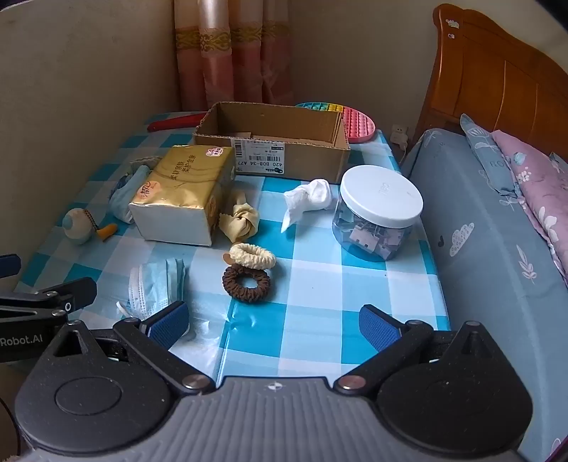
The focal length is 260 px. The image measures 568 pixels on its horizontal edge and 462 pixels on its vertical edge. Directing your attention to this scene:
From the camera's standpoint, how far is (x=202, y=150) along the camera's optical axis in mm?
328

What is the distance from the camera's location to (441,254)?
74.7 centimetres

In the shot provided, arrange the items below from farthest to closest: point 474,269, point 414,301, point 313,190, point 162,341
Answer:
point 474,269 → point 313,190 → point 414,301 → point 162,341

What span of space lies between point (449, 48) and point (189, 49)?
3.233 feet

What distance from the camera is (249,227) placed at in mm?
301

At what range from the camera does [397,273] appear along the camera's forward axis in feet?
0.94

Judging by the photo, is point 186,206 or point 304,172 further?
point 304,172

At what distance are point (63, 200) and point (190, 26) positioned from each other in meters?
0.54

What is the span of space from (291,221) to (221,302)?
12.5 cm

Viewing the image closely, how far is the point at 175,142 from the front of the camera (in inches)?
18.38

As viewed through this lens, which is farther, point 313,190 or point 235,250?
point 313,190

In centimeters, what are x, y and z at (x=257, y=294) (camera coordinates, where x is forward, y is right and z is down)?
(24.8, -1.7, 4.7)

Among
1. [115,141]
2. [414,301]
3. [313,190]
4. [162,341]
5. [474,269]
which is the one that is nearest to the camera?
[162,341]

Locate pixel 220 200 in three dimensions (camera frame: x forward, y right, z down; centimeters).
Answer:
(31.1, -6.5, -5.3)

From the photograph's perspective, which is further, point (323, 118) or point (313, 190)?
point (323, 118)

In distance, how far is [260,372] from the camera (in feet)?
0.69

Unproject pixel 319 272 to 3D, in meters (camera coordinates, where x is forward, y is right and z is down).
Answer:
(0.283, 0.048, 0.031)

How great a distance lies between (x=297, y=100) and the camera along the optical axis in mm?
1113

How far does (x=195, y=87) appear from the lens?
2.091 feet

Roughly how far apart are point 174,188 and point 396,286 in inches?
10.61

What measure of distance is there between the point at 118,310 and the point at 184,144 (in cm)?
34.3

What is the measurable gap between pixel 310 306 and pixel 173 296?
5.19 inches

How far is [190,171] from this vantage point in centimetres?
29.4
